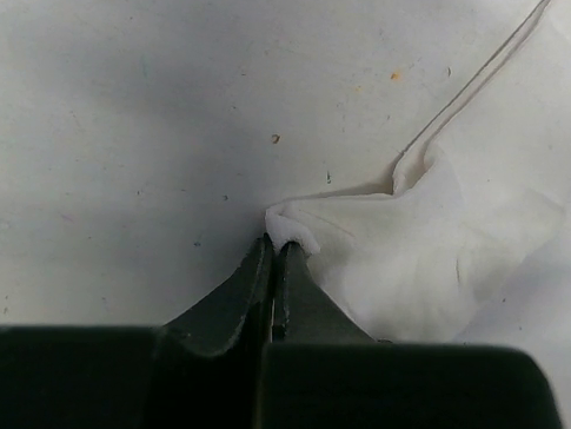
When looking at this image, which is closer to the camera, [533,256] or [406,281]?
[406,281]

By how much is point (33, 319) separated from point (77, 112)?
0.062 metres

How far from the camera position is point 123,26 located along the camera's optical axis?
0.103m

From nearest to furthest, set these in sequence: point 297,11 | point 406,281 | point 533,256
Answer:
point 297,11 → point 406,281 → point 533,256

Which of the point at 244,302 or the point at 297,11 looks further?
the point at 297,11

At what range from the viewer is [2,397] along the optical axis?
0.032m

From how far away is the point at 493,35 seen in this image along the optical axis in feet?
0.489

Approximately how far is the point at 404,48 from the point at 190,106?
2.66 inches

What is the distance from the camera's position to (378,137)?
0.494 feet

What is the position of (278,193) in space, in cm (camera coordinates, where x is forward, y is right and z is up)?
(14.5, -0.2, 0.7)

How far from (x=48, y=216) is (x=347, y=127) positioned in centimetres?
8.8

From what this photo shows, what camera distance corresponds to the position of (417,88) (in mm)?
147

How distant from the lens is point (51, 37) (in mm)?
98

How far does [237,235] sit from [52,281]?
0.054 metres

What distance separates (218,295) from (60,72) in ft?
0.200

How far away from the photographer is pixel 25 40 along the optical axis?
3.81 inches

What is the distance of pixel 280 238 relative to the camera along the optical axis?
14.6 centimetres

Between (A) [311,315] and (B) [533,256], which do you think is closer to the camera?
(A) [311,315]

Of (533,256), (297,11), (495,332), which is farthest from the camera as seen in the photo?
(495,332)

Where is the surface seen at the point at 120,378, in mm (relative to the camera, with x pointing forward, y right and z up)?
(33, -11, -11)

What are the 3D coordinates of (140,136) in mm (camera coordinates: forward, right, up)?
(118, -37, 20)

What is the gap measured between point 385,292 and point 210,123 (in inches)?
3.99

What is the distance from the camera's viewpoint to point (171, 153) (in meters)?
0.123
